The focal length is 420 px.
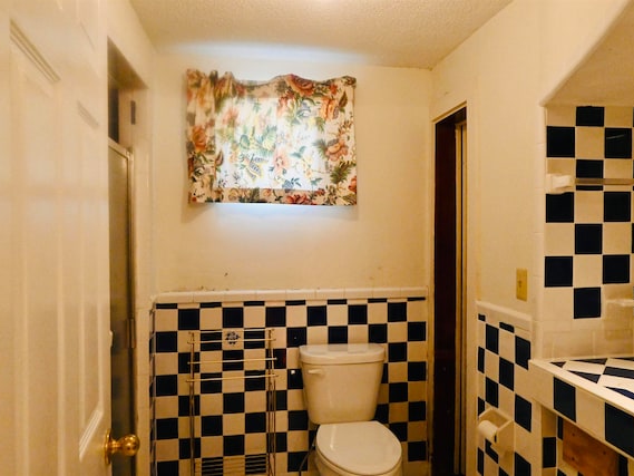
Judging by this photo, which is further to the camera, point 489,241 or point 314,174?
point 314,174

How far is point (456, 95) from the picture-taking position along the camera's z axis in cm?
203

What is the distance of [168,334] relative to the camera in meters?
2.09

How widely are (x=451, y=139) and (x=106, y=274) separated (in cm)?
188

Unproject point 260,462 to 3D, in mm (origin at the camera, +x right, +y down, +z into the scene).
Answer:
(-290, 1147, 2165)

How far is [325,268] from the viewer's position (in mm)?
2250

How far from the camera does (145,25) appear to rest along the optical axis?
1.84 m

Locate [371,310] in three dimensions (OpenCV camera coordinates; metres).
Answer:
(0.29, 0.39, 2.25)

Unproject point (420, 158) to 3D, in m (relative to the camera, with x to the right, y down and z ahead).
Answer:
(0.57, -0.44, 2.33)

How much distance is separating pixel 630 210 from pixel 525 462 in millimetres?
960

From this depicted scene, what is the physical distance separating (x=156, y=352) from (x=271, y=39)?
1605 mm

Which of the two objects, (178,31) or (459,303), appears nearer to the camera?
(178,31)

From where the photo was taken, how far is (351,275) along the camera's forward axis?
2272mm

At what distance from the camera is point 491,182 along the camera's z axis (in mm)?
1736

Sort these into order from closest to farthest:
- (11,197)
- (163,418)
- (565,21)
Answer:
1. (11,197)
2. (565,21)
3. (163,418)

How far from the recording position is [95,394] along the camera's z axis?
0.86 metres

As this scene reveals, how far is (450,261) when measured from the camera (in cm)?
226

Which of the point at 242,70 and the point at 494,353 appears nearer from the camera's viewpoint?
the point at 494,353

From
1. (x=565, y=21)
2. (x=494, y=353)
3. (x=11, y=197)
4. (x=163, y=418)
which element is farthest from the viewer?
(x=163, y=418)

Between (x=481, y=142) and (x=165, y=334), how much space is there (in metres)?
1.73

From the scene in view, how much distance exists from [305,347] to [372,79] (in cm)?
146

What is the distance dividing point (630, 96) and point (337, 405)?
1.71 m

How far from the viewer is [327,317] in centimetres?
221
